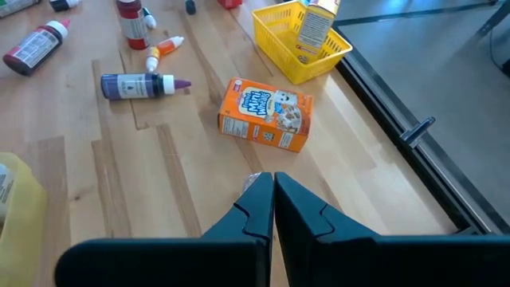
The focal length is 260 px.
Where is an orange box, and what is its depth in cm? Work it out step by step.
Location: (264, 115)
Opposite edges: (222, 103), (310, 125)
Apparent size = √((310 − 222)² + (125 − 103)²) = 91 px
Real size ≈ 12.1 cm
Depth = focal length × real size ÷ apparent size = 260 × 12.1 ÷ 91 = 34.6 cm
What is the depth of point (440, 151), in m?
1.561
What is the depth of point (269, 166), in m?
0.354
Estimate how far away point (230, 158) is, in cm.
35.2
